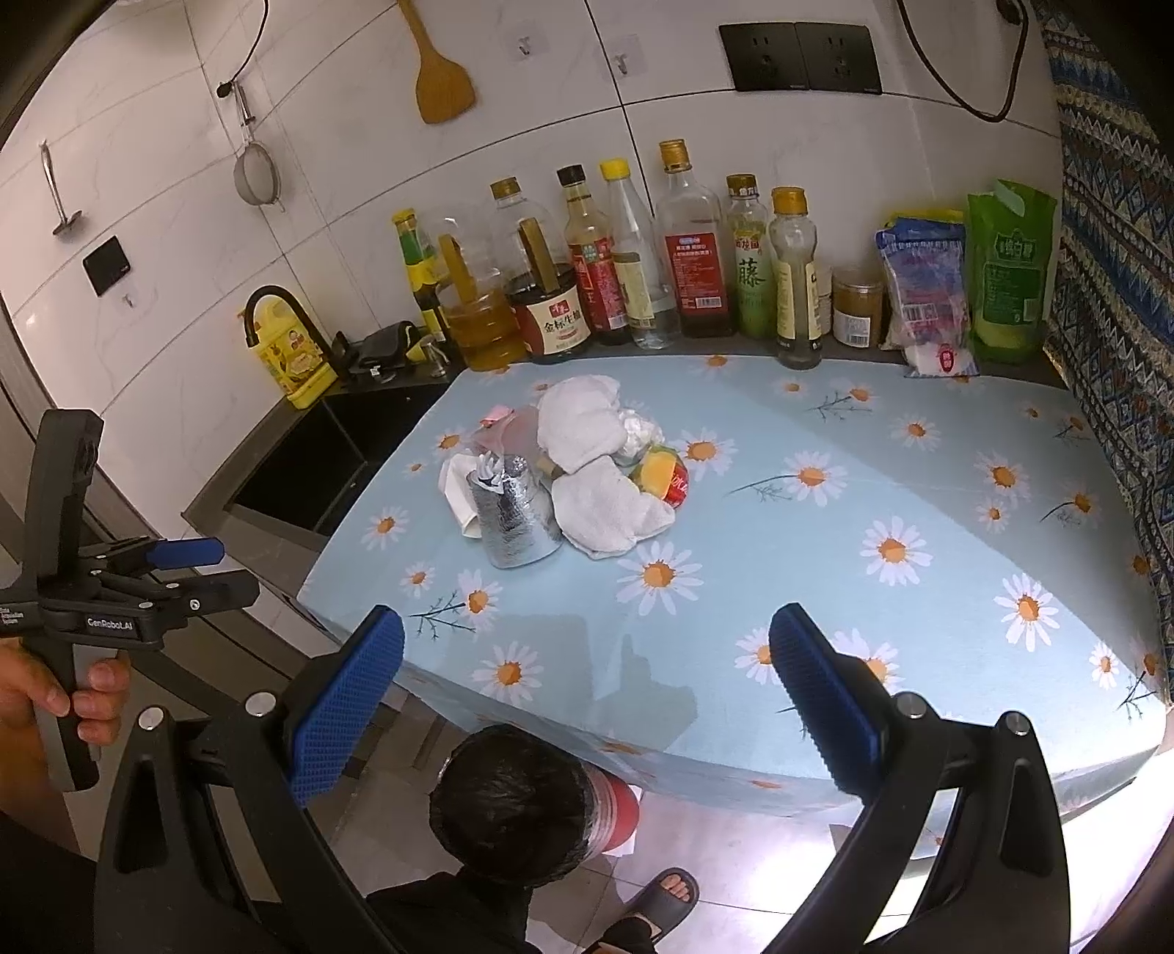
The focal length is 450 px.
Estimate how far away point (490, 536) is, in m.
0.364
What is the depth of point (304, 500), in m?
0.820
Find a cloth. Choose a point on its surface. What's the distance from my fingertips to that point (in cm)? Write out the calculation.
Where the fingertips would meet: at (585, 611), depth ≈ 12.9 cm
Cloth: at (605, 514), depth ≈ 33.6 cm
Ahead = object depth − fingertip depth = 33.6 − 12.9 = 20.7 cm
Right of the fingertips ≈ 1.7 cm
Down from the fingertips ≈ -1.6 cm
Straight-line distance = √(ahead² + right² + down²) = √(20.7² + 1.7² + (-1.6)²) = 20.8 cm
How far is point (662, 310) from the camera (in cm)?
52.0
